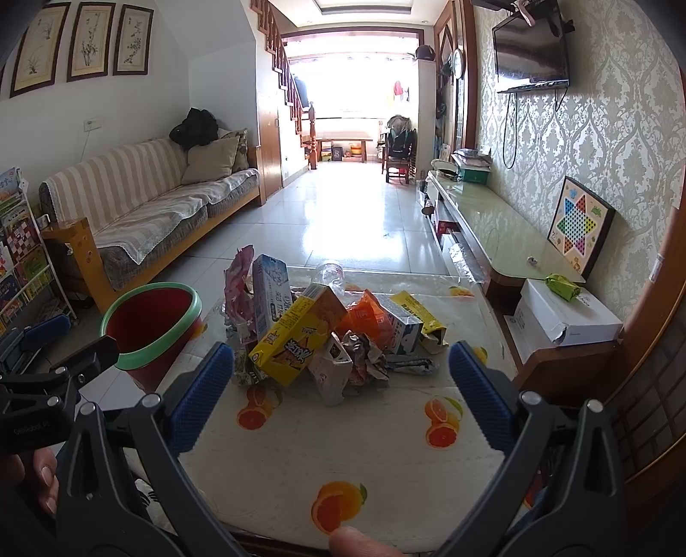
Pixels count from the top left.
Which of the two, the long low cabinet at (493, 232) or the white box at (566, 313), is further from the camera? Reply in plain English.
The long low cabinet is further away.
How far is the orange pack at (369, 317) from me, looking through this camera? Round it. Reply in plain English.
Close to 37 cm.
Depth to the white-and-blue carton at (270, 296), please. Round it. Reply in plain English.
About 37 cm.
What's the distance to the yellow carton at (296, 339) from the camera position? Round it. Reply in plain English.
Its depth is about 30 cm.
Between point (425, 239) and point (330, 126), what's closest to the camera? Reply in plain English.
Point (425, 239) is in front.
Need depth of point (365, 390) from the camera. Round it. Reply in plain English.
Its depth is about 34 cm.
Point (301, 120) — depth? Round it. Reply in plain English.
The camera is 349 cm from point (301, 120).
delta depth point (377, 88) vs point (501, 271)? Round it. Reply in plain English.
Around 291 cm, I think.
